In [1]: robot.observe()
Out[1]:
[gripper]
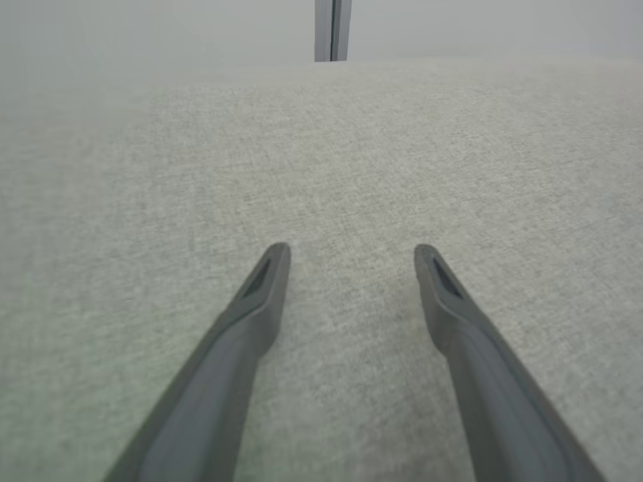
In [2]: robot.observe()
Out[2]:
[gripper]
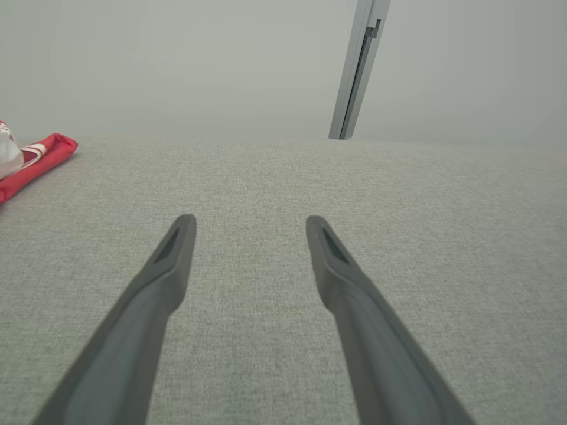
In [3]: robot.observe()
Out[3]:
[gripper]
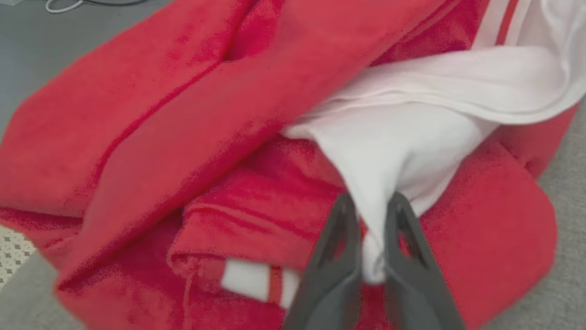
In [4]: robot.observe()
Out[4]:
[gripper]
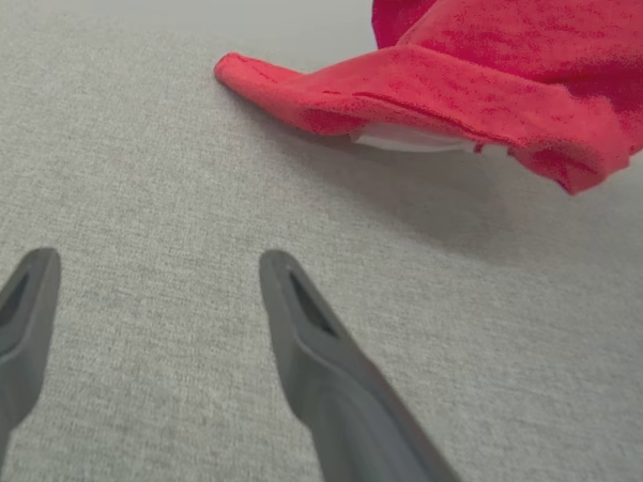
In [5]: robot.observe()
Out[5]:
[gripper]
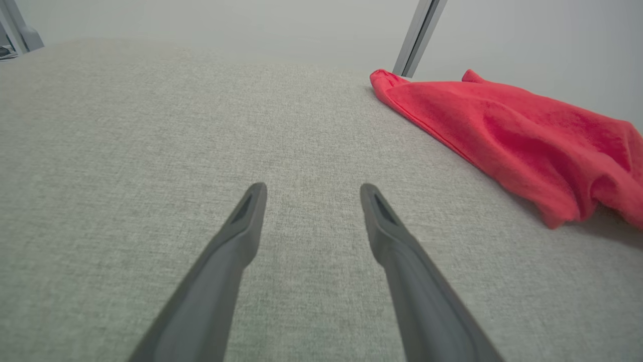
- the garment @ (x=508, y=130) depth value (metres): 0.20
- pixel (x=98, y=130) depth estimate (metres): 0.18
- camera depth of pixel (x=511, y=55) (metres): 0.64
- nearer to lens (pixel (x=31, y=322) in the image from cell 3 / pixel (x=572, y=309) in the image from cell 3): pixel (x=572, y=309) in the image from cell 3
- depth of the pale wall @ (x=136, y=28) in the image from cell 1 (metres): 0.47
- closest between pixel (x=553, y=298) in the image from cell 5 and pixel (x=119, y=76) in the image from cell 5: pixel (x=553, y=298) in the image from cell 5
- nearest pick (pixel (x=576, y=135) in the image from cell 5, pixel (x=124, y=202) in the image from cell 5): pixel (x=124, y=202) in the image from cell 5
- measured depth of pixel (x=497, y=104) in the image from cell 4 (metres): 0.23
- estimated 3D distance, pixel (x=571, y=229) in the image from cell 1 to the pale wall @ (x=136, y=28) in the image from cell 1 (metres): 0.58
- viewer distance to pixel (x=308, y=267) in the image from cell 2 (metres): 0.21
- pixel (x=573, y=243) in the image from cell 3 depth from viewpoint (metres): 0.13
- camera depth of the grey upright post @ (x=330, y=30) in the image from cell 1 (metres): 0.55
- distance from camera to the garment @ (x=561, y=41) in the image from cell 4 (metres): 0.23
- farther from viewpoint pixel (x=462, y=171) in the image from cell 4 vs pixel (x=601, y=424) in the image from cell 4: pixel (x=462, y=171) in the image from cell 4
